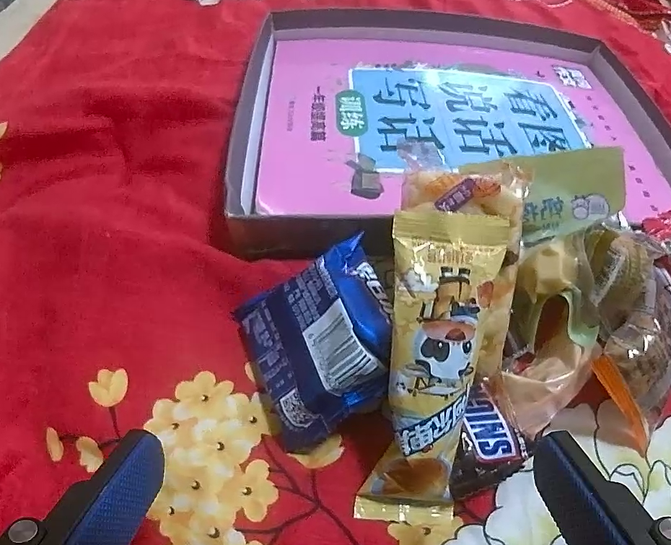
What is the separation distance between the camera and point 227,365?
0.187 meters

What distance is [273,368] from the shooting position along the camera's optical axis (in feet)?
0.574

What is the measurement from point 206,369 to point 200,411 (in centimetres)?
1.9

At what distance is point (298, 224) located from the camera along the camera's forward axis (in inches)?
7.81

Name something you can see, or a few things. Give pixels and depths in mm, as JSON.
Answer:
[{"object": "shallow box", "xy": [247, 130], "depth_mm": 247}, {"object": "pink book", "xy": [305, 115], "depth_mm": 279}, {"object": "red floral blanket", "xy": [38, 260], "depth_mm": 206}]

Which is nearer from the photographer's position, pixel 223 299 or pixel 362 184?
pixel 223 299

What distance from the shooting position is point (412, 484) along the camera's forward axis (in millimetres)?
147

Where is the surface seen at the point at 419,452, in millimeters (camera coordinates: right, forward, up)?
(29, 141, -61)

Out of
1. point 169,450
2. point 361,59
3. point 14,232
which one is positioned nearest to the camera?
point 169,450

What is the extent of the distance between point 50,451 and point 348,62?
1.049 ft

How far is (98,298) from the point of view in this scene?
194 mm

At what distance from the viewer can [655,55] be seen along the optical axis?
36.6cm

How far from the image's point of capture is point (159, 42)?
330 millimetres

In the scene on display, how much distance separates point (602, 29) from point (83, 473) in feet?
1.915

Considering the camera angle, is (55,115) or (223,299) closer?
(223,299)

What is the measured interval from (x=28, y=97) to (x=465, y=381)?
0.367 m

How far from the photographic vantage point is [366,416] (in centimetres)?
17.6

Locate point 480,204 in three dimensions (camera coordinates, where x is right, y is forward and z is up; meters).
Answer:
(0.054, 0.159, 0.026)
